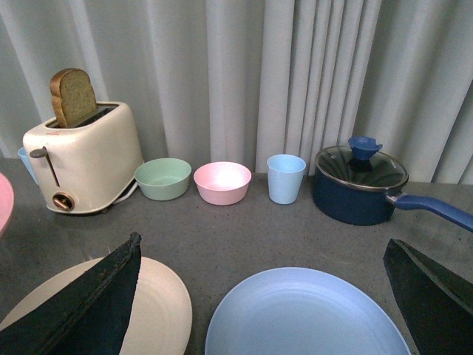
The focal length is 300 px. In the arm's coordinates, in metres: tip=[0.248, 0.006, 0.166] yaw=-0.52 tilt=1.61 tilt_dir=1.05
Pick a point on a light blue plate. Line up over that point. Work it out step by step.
Light blue plate: at (286, 310)
Going straight down, the gripper lands: below the image
Offset right in the image ≈ 0.050 m
Offset up in the image ≈ 0.182 m
Image right, in the arm's axes = (cos(yaw), sin(yaw)) = (cos(-0.52), sin(-0.52)) = (0.868, -0.497)
Image up, in the arm's axes = (-sin(yaw), cos(yaw)) = (0.497, 0.868)
Move = offset right × image right + offset up × image up = 0.050 × (0.868, -0.497) + 0.182 × (0.497, 0.868) = (0.134, 0.133) m
New position = tip + move = (0.248, 0.006) + (0.134, 0.133) = (0.382, 0.139) m
Length of the move = √(0.134² + 0.133²) = 0.189 m
Lined up before the move (within 0.02 m)? 0.189 ≥ 0.02, so no
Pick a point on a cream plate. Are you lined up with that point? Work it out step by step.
Cream plate: at (160, 325)
Going straight down, the gripper lands: below the image
Offset right in the image ≈ -0.110 m
Offset up in the image ≈ 0.158 m
Image right, in the arm's axes = (cos(yaw), sin(yaw)) = (cos(-0.52), sin(-0.52)) = (0.868, -0.497)
Image up, in the arm's axes = (-sin(yaw), cos(yaw)) = (0.497, 0.868)
Move = offset right × image right + offset up × image up = -0.110 × (0.868, -0.497) + 0.158 × (0.497, 0.868) = (-0.017, 0.192) m
New position = tip + move = (0.248, 0.006) + (-0.017, 0.192) = (0.231, 0.198) m
Length of the move = √((-0.017)² + 0.192²) = 0.193 m
Lined up (within 0.02 m)? 0.193 ≥ 0.02, so no
